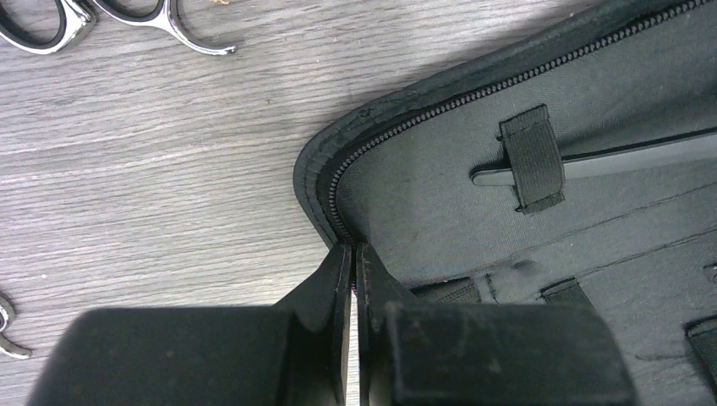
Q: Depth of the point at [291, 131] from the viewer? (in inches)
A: About 5.1 inches.
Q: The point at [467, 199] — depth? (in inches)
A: About 5.6 inches.
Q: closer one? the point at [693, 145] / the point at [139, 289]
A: The point at [693, 145].
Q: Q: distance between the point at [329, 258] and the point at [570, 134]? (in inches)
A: About 3.8 inches.
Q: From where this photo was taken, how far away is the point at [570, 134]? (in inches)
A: About 5.2 inches.
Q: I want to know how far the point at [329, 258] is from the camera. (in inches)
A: About 4.7 inches.
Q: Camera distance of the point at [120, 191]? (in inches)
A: About 5.4 inches.
